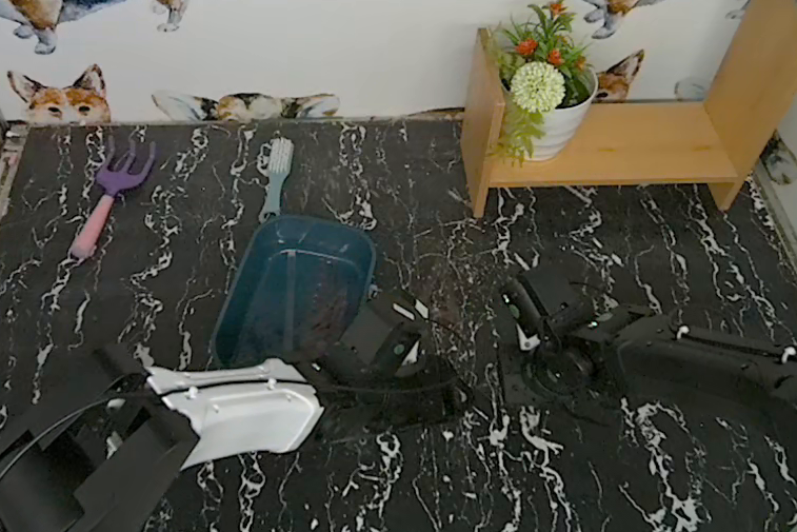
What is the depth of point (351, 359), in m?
0.720
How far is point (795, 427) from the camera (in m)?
0.484
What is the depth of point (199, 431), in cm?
51.5
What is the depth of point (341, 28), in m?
1.139
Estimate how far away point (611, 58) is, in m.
1.199
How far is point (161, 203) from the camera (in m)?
1.144
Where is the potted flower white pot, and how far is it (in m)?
(548, 78), 0.954 m
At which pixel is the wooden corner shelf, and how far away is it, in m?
(715, 142), 1.121 m
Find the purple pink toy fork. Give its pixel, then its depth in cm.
(118, 176), 117.7 cm
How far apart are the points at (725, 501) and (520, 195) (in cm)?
46.9
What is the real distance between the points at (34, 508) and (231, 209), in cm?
67.9
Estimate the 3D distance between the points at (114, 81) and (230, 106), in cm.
18.3
